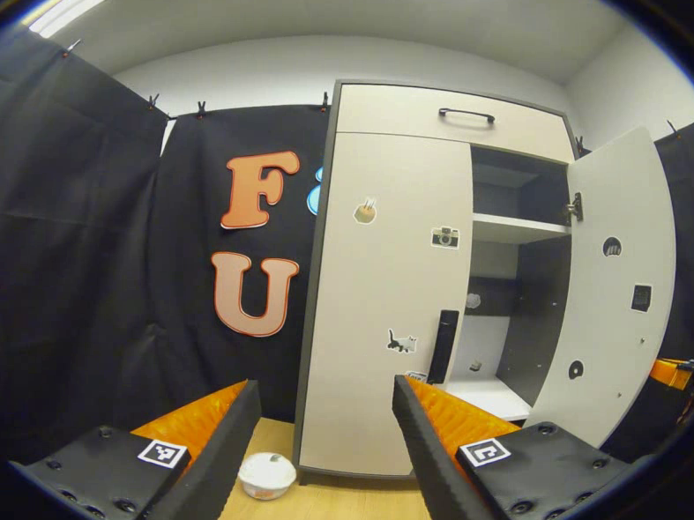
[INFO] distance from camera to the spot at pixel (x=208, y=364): 1018mm.
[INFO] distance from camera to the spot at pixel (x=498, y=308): 688mm.
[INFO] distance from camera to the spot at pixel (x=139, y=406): 738mm.
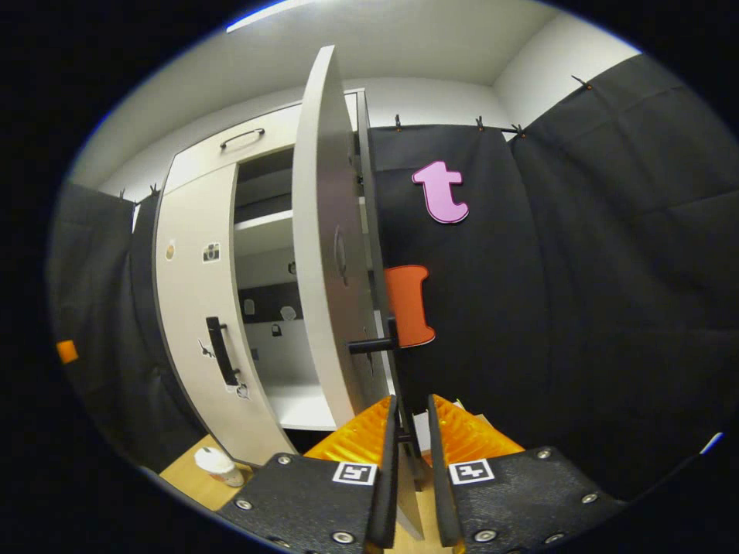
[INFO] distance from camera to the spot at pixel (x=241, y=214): 307mm.
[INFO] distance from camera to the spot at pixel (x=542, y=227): 344mm.
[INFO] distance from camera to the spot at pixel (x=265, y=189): 263mm.
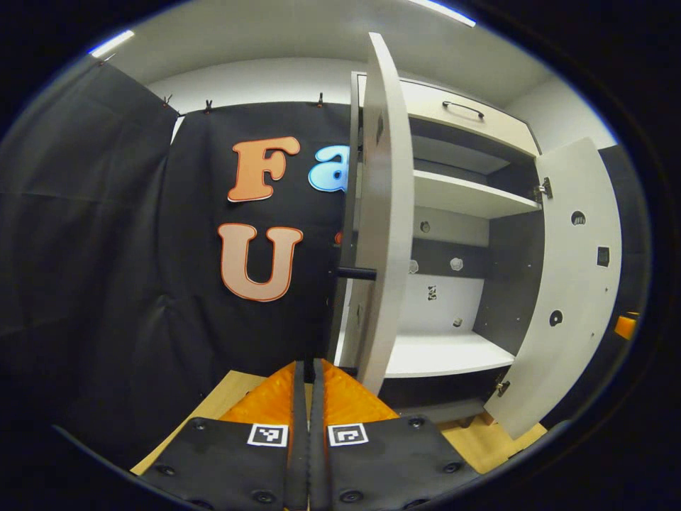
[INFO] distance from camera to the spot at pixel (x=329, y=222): 254mm.
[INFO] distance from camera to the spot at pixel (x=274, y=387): 86mm.
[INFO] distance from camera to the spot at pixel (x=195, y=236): 231mm.
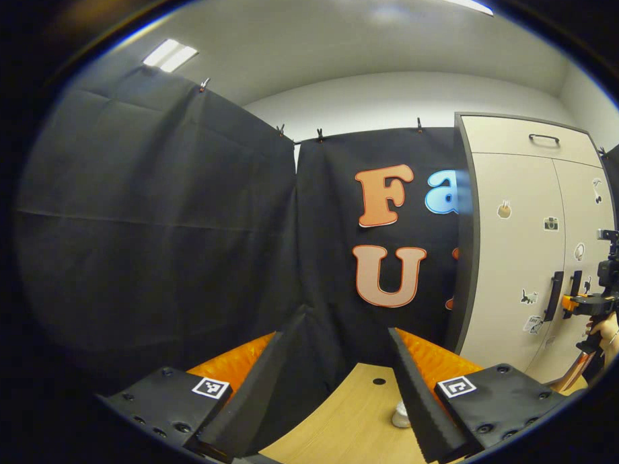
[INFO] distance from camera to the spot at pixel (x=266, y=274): 865mm.
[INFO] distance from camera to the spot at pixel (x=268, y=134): 931mm.
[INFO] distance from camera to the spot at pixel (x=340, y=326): 1088mm.
